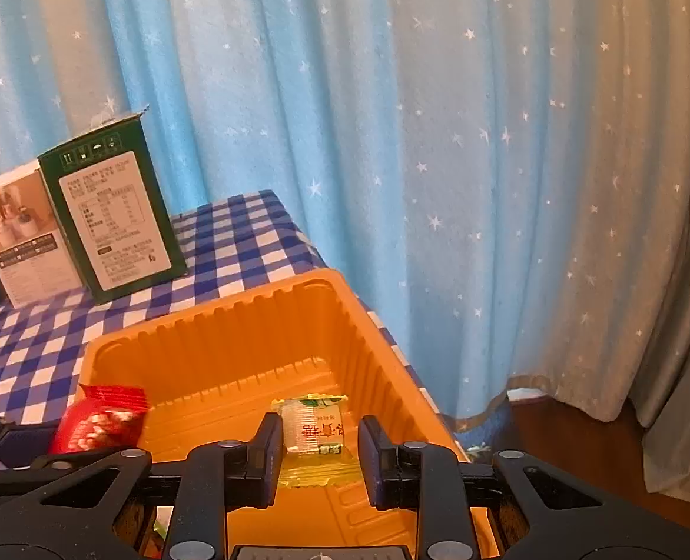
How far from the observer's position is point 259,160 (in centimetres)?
74.4

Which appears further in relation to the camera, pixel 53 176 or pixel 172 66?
pixel 172 66

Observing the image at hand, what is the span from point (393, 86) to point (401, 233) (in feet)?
0.943

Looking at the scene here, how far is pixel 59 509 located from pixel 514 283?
974 mm

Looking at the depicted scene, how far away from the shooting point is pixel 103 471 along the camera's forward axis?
7.3 cm

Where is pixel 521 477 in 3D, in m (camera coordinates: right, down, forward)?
(0.035, 0.038, 0.075)

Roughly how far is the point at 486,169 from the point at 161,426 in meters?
0.679

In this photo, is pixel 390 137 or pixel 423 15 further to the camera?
pixel 390 137

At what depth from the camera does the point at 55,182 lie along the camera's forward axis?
0.405 meters

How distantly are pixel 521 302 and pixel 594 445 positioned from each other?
0.500 metres

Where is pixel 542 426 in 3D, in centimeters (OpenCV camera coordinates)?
(57.3, 40.6, 112.6)

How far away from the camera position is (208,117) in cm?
68.6

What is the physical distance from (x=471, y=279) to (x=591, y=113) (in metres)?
0.443

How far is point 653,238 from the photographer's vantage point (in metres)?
0.798

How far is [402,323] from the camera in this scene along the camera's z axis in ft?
3.185

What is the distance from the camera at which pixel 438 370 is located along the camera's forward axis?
1.020m

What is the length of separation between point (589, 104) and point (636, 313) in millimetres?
499

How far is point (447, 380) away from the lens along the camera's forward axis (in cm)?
103.0

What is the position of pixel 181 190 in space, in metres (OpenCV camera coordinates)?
(-0.302, -0.172, 0.771)

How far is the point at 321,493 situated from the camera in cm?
24.9

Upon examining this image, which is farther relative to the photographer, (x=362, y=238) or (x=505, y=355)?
(x=505, y=355)

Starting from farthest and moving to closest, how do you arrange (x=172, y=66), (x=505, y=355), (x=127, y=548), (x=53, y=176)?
(x=505, y=355)
(x=172, y=66)
(x=53, y=176)
(x=127, y=548)

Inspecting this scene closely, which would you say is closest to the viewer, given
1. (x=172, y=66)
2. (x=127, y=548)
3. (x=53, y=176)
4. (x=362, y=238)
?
(x=127, y=548)
